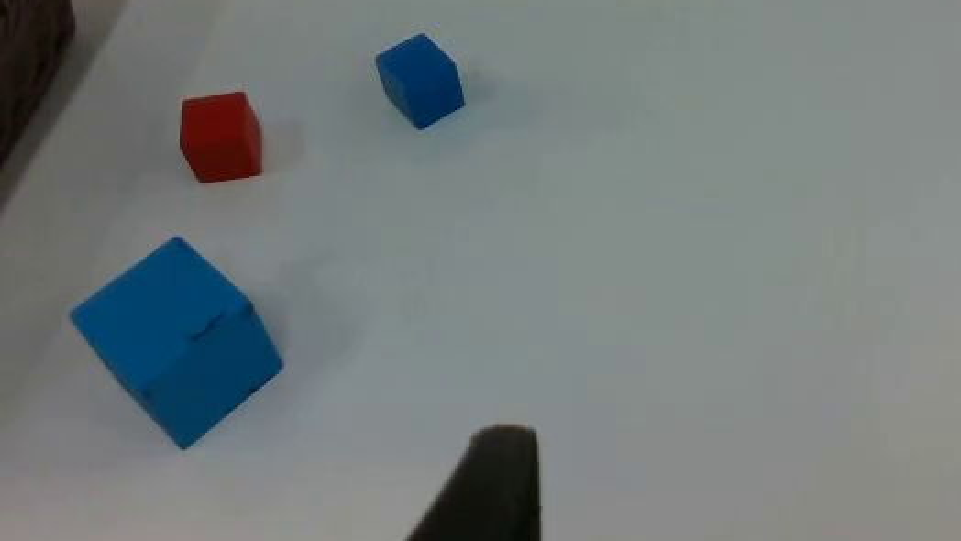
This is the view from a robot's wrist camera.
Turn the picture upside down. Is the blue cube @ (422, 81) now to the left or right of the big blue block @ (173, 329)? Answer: left
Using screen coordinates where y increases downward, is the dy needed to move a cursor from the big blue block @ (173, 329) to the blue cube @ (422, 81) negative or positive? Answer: negative
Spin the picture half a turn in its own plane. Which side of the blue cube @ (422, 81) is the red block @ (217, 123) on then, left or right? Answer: right
